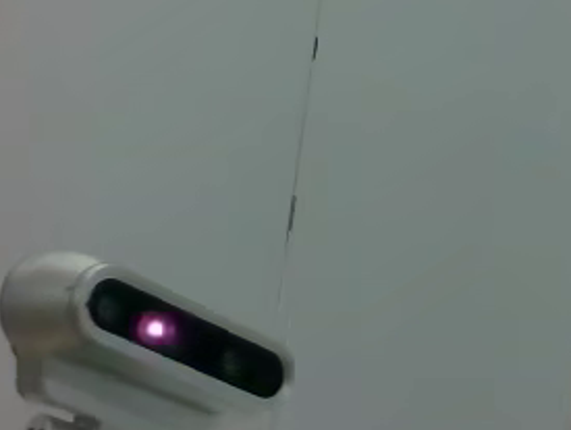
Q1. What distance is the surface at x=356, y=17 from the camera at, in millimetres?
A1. That's 1377 millimetres.

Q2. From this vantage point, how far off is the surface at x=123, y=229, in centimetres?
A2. The camera is 142.6 centimetres from the surface at x=123, y=229.

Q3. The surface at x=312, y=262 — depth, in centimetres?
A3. It's 141.1 centimetres away.

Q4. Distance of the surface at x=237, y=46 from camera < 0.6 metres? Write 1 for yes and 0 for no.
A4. 0

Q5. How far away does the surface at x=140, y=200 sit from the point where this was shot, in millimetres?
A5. It's 1421 millimetres away.

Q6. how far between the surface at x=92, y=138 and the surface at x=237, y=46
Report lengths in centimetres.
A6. Just about 19.2 centimetres.

